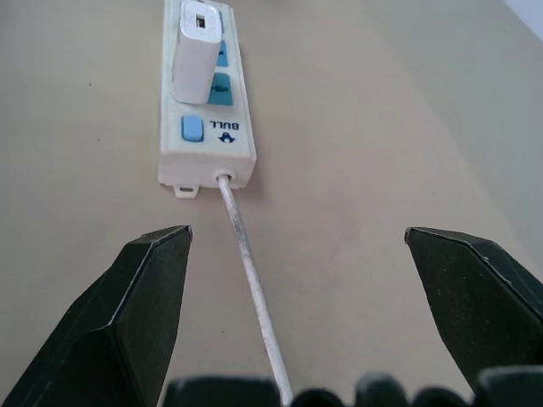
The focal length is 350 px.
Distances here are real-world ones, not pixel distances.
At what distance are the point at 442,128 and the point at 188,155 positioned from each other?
30.8 cm

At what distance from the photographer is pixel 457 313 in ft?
0.26

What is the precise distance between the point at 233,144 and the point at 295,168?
78 millimetres

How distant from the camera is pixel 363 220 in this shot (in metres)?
0.28

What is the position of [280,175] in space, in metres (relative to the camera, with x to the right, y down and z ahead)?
(0.007, -0.022, 0.273)

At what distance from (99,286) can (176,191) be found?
0.17 meters

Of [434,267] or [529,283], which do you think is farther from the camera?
[434,267]

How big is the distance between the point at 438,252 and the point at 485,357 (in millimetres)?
25

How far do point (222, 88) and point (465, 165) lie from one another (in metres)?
0.27

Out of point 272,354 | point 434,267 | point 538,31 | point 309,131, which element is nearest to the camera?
point 434,267

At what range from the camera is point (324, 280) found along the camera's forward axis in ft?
0.77

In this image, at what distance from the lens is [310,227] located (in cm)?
25.7

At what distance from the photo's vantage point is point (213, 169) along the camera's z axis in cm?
21.9

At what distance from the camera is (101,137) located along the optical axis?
23.5cm

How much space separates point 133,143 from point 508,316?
0.23 m

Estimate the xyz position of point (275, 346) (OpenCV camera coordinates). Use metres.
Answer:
(0.002, 0.077, 0.189)

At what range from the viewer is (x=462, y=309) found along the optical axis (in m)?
0.08

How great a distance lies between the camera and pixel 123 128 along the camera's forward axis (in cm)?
24.6

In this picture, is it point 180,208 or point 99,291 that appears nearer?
point 99,291

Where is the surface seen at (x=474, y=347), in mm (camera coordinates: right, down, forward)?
(42, 30, 72)

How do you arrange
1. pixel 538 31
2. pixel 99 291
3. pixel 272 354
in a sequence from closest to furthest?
pixel 99 291
pixel 272 354
pixel 538 31

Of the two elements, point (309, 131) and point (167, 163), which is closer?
point (167, 163)

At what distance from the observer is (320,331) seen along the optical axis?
0.21 meters
